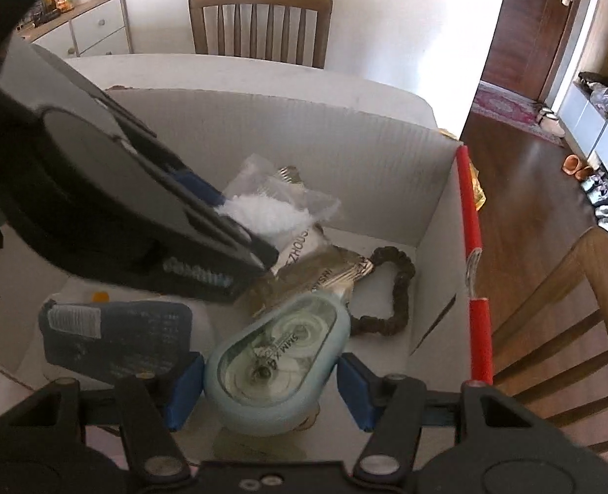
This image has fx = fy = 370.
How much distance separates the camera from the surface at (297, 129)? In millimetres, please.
Roughly 238 mm.
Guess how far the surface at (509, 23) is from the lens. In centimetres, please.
Roughly 195 cm.
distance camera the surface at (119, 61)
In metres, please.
Roughly 0.53 m.
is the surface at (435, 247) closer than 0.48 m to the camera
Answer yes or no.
Yes.
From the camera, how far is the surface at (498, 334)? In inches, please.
Roughly 20 in.
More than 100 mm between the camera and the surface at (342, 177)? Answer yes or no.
Yes.
